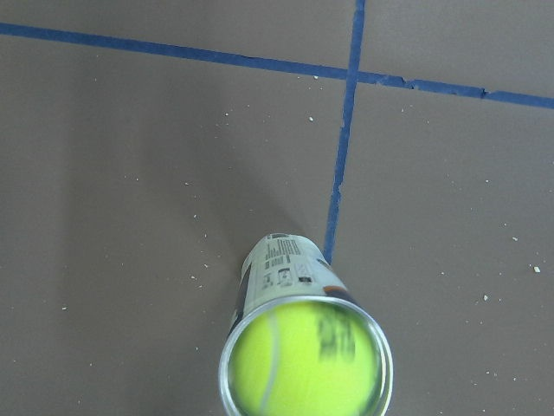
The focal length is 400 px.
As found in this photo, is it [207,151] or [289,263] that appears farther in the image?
[207,151]

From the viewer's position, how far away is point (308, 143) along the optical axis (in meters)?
0.374

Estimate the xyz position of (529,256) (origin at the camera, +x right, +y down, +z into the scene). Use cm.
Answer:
(24.7, 4.6, 39.2)

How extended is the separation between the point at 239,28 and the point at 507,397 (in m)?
0.447

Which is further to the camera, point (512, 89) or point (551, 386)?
point (551, 386)

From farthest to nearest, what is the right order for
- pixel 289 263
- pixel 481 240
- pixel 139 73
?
pixel 481 240 > pixel 139 73 > pixel 289 263

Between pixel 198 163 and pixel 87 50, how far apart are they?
0.459ft

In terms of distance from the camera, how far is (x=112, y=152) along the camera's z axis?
0.369 m

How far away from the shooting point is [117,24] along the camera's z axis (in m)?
0.359

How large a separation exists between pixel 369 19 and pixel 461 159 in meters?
0.156

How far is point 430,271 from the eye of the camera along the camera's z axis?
1.281ft

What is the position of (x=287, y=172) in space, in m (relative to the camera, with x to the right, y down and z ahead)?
(0.010, -0.034, 0.375)

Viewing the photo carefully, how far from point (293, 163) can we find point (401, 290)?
6.38 inches

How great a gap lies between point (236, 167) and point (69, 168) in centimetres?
15.3

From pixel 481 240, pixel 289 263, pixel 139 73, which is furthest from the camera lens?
pixel 481 240

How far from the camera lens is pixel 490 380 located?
15.90 inches

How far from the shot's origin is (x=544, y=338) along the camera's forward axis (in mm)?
401

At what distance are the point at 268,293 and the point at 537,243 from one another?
329mm

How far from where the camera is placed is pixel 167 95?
0.366 m

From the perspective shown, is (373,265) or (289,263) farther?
(373,265)

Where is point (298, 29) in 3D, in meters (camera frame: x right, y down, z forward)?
(0.019, -0.163, 0.364)

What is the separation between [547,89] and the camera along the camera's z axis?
37.7 cm

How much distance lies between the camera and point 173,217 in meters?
0.376
